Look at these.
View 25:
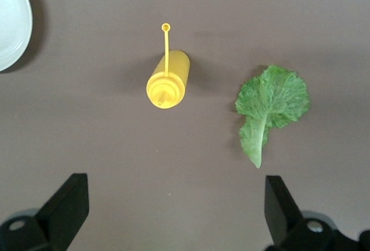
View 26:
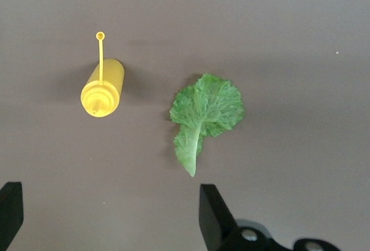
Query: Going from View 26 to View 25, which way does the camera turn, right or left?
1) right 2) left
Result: 2
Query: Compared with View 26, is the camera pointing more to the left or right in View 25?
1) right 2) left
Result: 2
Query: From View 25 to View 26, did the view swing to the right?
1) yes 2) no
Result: 1
